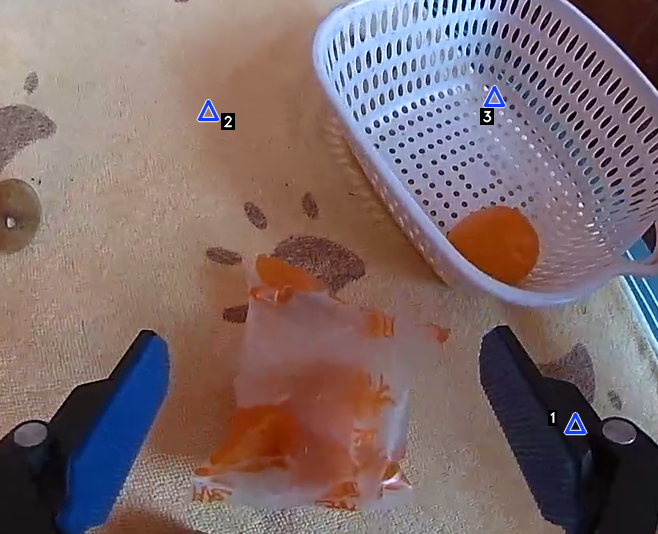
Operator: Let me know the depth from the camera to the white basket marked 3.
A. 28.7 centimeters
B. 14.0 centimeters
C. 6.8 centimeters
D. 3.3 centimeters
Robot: A
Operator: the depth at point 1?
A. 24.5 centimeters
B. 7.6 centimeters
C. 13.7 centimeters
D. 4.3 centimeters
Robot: B
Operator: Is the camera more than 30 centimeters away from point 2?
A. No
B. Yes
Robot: A
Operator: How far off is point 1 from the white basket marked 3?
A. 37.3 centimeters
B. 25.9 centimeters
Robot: B
